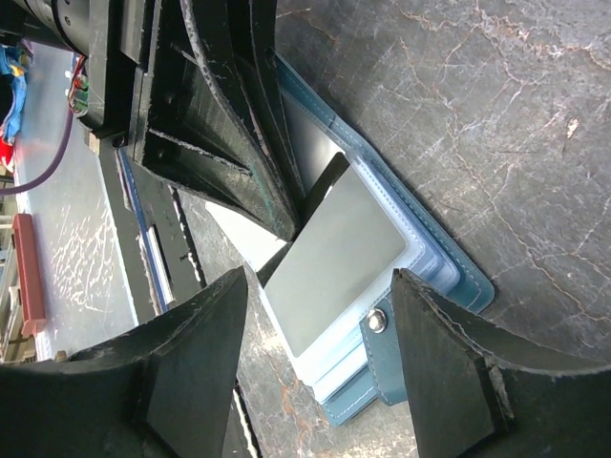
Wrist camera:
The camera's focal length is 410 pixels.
The point at 219,116 has a depth from the camera of 7.0 inches.
The distance from the camera to the point at 137,340 is 3.3 inches.
The direct distance between the point at 311,84 and the point at 219,116 works out to 2.1 inches.
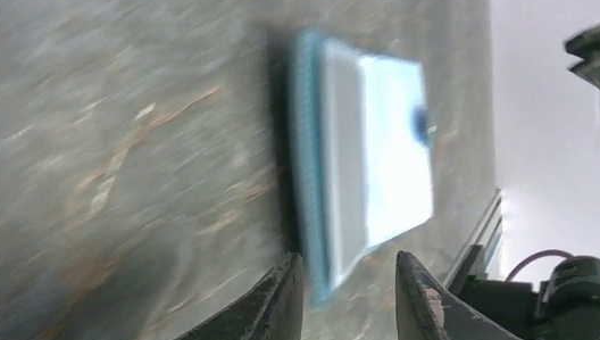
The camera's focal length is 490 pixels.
The point at 50,41 has a depth from the camera of 4.5 inches.
The distance from the camera to the point at 336,64 is 7.9 inches.
The direct distance between the point at 491,43 and the point at 336,64 works out to 21.5 inches.
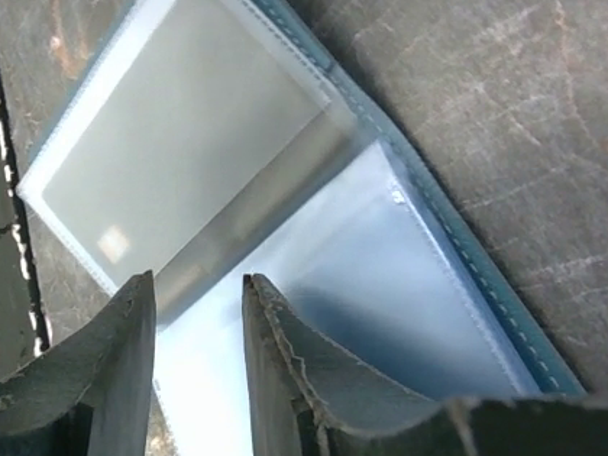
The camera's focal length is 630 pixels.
The point at 427,104 has a depth from the camera of 5.4 inches.
The distance from the camera to the point at 0,109 is 9.8 inches.
The direct distance between the point at 262,262 and the point at 94,377 works out to 3.1 inches.
